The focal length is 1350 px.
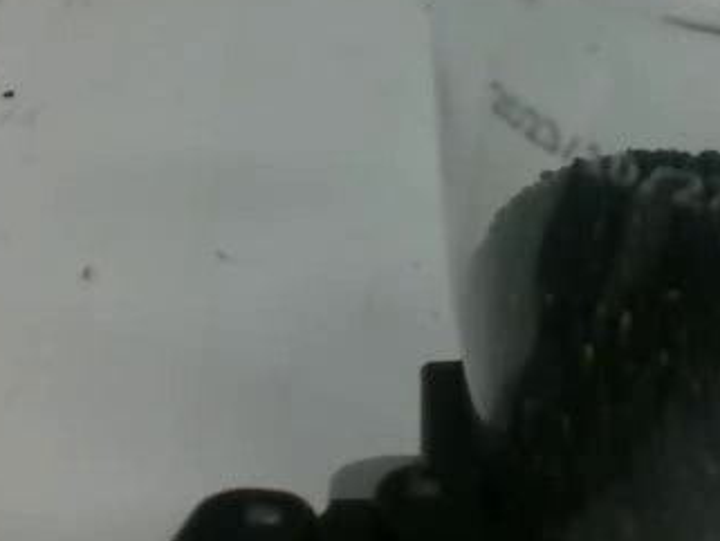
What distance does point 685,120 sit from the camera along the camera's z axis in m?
0.343

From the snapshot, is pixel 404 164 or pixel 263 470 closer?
pixel 263 470

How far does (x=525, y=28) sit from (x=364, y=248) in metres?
0.093

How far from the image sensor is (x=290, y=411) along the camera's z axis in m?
0.281

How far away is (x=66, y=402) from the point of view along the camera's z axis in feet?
0.939

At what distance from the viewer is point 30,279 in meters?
0.311

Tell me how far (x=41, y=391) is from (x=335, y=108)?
10.4cm

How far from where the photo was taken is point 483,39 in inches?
14.30

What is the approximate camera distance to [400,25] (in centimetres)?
36.5

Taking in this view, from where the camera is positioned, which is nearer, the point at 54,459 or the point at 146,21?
the point at 54,459

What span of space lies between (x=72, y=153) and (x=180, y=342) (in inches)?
2.73

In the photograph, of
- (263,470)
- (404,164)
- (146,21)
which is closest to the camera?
(263,470)

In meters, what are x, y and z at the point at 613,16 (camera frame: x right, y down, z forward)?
(0.069, -0.069, 0.361)

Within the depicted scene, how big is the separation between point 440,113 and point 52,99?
10.0 centimetres

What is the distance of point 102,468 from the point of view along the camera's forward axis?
0.902ft

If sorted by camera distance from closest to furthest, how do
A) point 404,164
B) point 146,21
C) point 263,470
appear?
point 263,470
point 404,164
point 146,21

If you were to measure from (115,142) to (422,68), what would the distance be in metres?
0.081

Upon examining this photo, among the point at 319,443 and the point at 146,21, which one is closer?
the point at 319,443

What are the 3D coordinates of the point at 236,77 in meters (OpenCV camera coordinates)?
(-0.032, -0.051, 0.355)

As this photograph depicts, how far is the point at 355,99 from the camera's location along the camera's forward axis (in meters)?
0.346

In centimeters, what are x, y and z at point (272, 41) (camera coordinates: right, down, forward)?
(-2.4, -6.2, 36.4)

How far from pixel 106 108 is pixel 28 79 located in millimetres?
25

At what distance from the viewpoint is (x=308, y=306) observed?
0.300m
